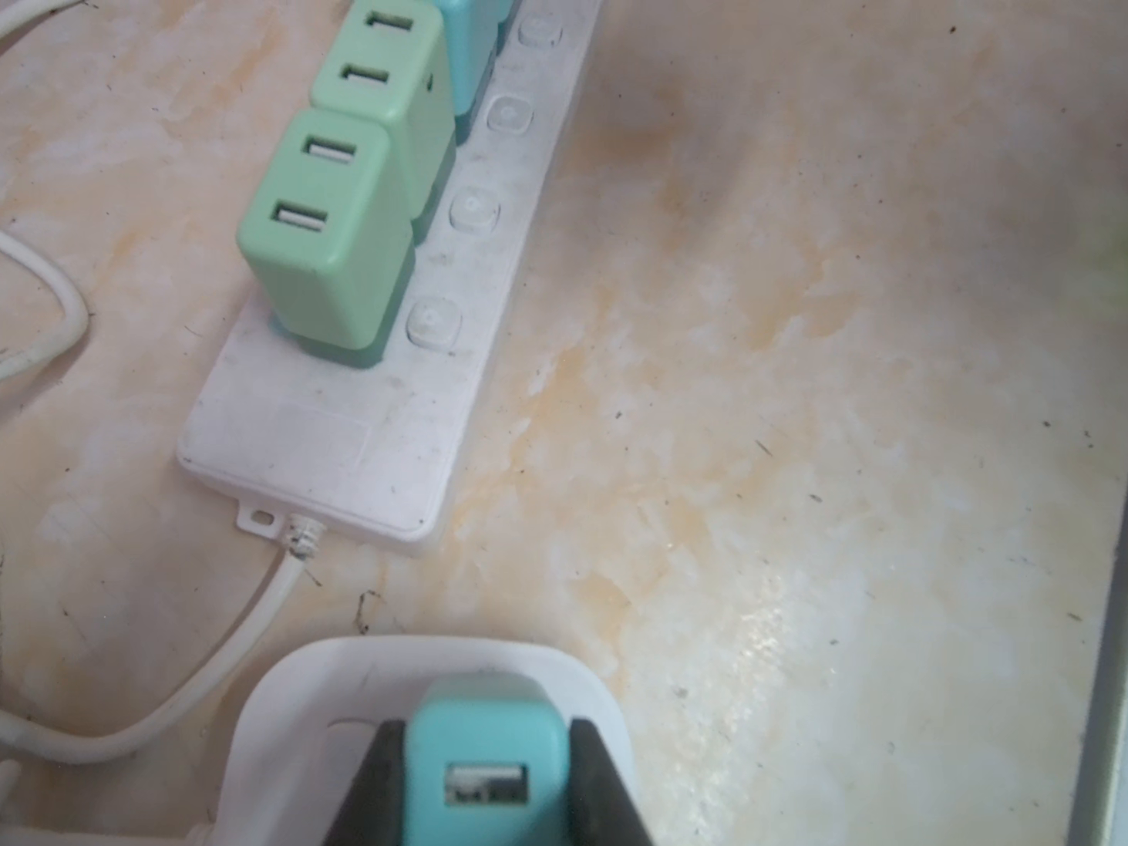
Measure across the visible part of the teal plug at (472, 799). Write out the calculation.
Physical size ≈ 2.4 cm
Edges: (405, 799), (566, 799)
Apparent size = 566 - 405 = 161 px
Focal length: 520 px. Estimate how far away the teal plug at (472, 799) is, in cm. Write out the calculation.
Distance = focal length × physical size / apparent size = 520 × 2.4 / 161 = 7.8 cm
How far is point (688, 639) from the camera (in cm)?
16.0
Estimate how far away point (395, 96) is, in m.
0.127
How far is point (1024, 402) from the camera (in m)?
0.184
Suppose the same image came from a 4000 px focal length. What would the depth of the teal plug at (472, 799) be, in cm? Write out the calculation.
Distance = focal length × physical size / apparent size = 4000 × 2.4 / 161 = 59.6 cm
